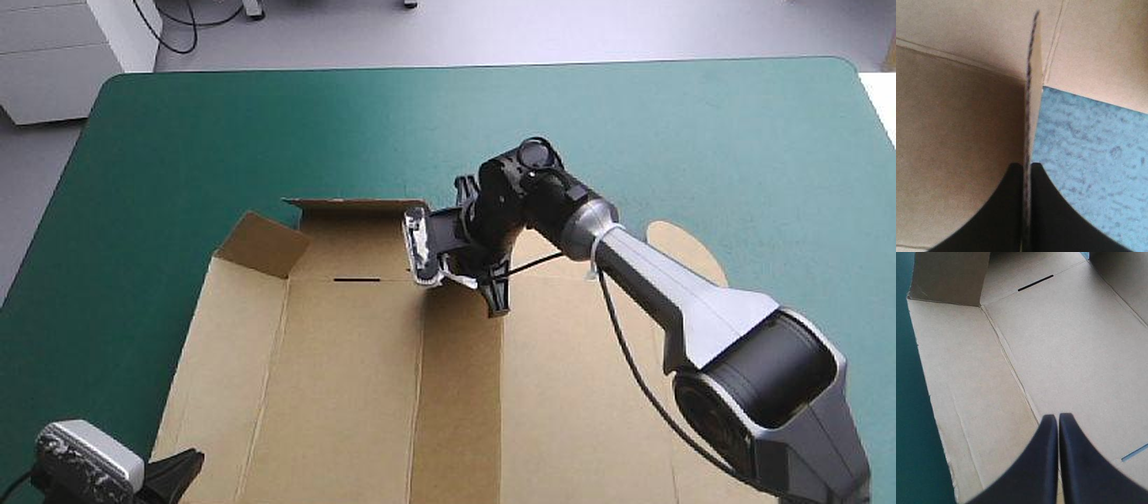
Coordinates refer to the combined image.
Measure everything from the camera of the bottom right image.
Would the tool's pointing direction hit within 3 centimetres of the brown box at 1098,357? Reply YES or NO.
NO
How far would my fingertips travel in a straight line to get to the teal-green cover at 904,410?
24.8 centimetres
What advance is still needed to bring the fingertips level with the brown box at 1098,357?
20.8 centimetres
